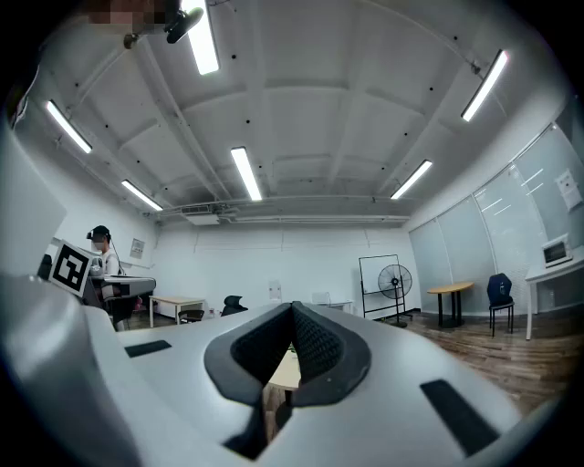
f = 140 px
| pixel <387, 229> z-depth (feet) | 12 |
| measured depth of pixel <207, 145> (feet) | 7 |
| sensor-to-pixel <368, 222> distance (feet) | 12 |
